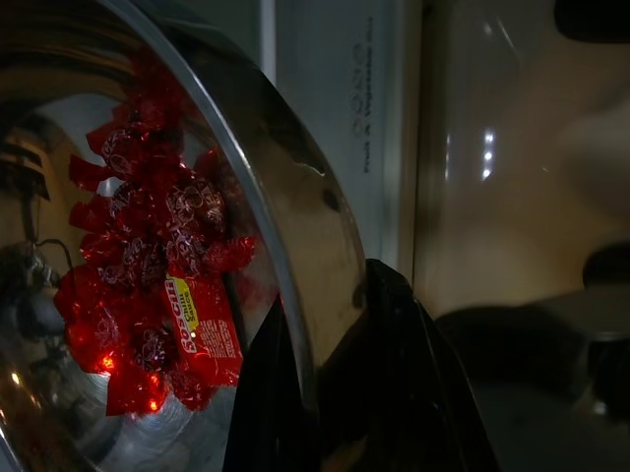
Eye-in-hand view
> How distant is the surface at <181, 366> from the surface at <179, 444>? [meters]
About 0.035 m.
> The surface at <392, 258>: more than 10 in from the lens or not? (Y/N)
Y
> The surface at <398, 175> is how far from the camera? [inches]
It's about 21.7 in away.
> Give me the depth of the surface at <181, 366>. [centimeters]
The depth is 15.2 cm.
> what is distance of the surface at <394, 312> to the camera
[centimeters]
The camera is 7.2 cm from the surface at <394, 312>.
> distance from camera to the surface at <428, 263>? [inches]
24.4 in.
